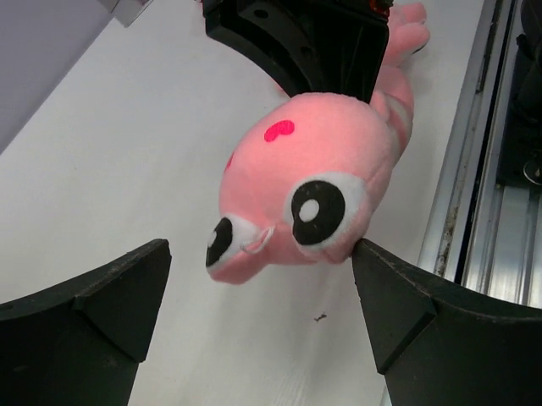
The camera is separated from point (x=112, y=358) by 9.7 centimetres.
When point (x=219, y=386) and point (x=107, y=128) are compared by camera distance, the farther is point (x=107, y=128).
Point (x=61, y=164) is at a depth of 52.8 centimetres.
